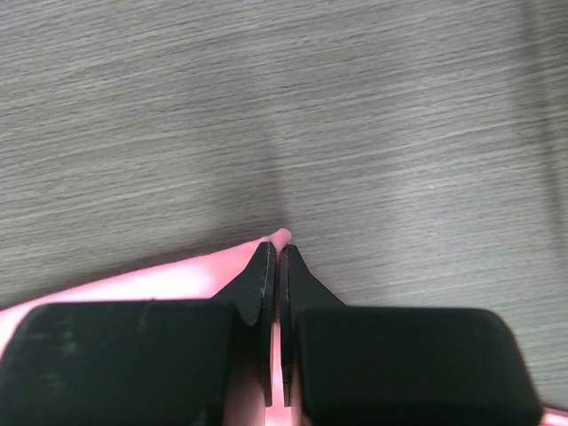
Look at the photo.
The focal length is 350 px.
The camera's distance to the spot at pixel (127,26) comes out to one hundred sixty-four millimetres.
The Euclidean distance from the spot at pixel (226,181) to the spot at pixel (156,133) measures forty-two millimetres.
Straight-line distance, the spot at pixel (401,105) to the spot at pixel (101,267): one hundred seventy-three millimetres.
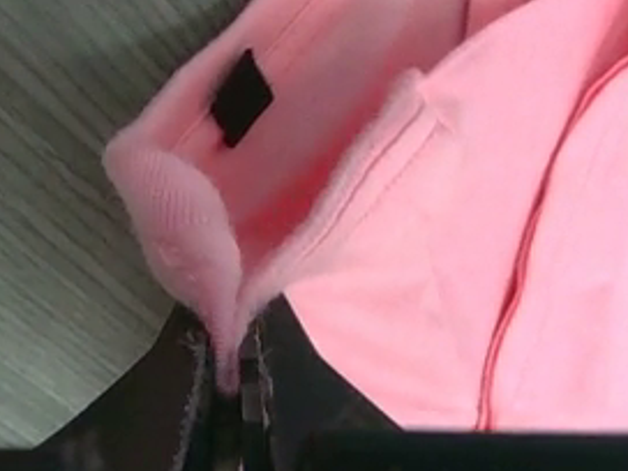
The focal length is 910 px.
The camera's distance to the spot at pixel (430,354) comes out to two hundred fifty-one millimetres.
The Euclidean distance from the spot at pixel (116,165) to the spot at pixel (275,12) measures fifty-four millimetres.
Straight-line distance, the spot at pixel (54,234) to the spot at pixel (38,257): six millimetres.
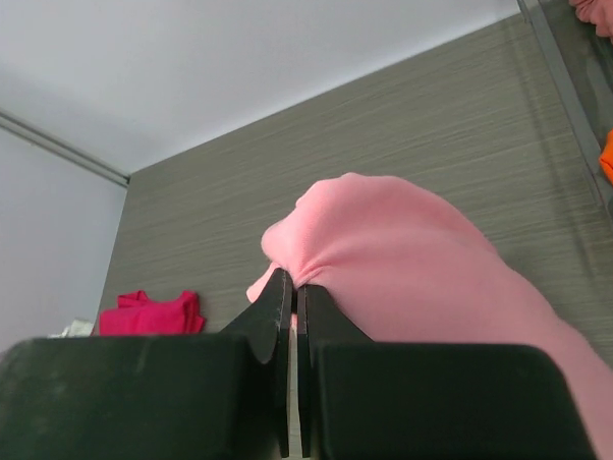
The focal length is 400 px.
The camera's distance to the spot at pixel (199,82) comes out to six hundred eighty-five millimetres.
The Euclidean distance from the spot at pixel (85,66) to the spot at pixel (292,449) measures seven hundred forty-five millimetres.
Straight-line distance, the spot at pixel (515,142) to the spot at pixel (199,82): five hundred seven millimetres.
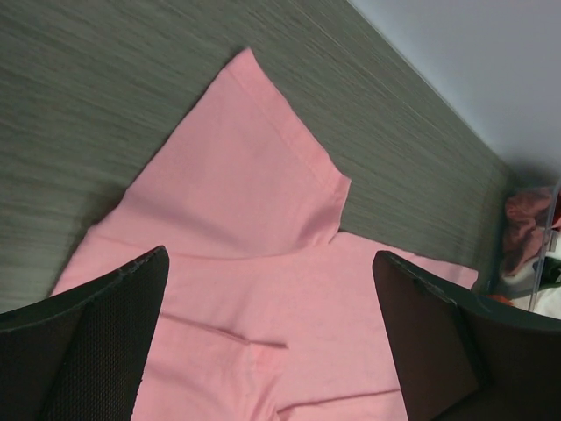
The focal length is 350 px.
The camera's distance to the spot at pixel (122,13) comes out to two hundred thirteen millimetres.
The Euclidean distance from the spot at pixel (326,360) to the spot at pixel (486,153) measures four hundred thirty millimetres.
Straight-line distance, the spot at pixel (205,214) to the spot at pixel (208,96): eighty-nine millimetres.
